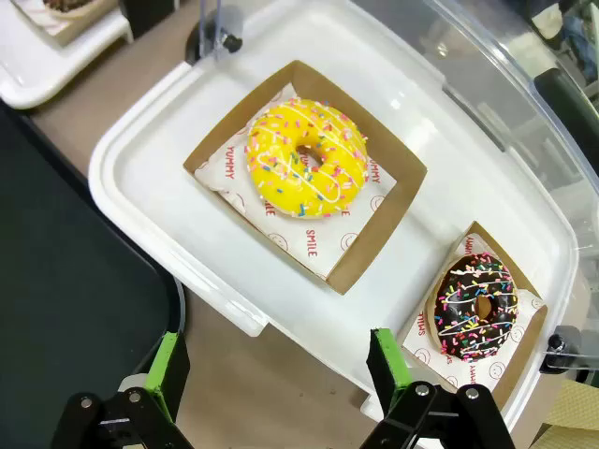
Taking depth into account, pixel x=306, y=311 and pixel x=340, y=59 are 0.229 meters apart.
The camera's distance to pixel x=109, y=98 comes out to 0.263 meters.
Judging by eye, pixel x=340, y=59 is 0.292 meters from the camera.
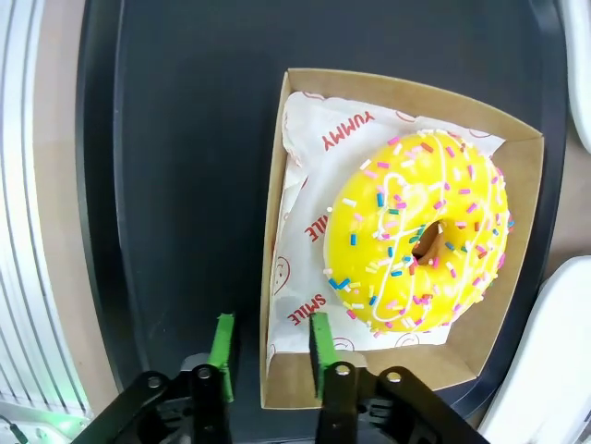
Taking depth into account, pixel x=245, y=270 and pixel x=247, y=18 are 0.111 meters apart.
The camera's distance to pixel x=207, y=339 comes out to 0.159 meters.
Judging by eye, pixel x=245, y=270 is 0.149 meters from the camera.
